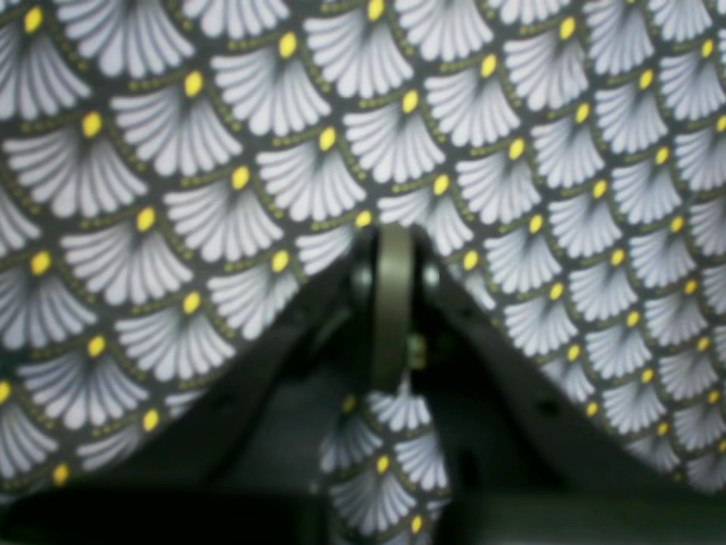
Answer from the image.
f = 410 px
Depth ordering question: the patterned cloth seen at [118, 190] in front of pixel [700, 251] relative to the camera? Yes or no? Yes.
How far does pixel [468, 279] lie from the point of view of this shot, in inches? 5.4 in.
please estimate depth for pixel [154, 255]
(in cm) 11.9 cm.
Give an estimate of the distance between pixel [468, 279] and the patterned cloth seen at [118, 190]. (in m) 0.107 m.
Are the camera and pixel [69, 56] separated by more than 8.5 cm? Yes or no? Yes.
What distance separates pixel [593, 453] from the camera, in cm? 5.3 cm.
